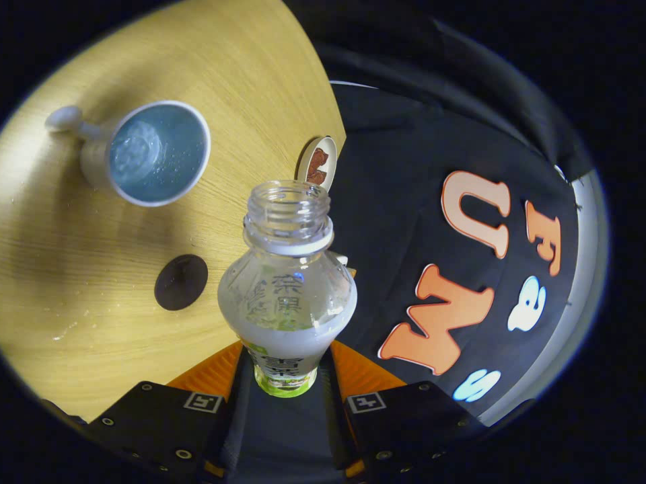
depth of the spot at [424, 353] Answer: 55.2 cm
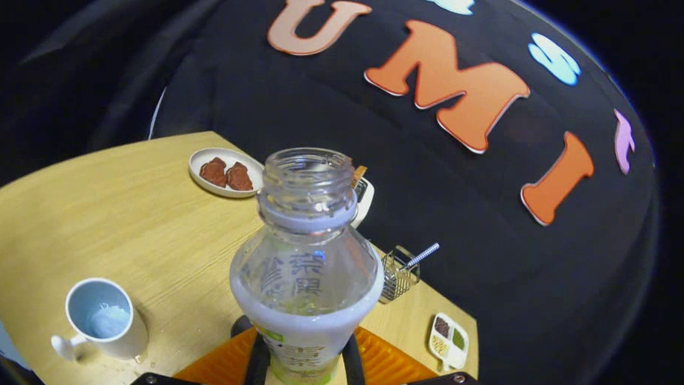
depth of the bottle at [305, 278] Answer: 7.3 cm
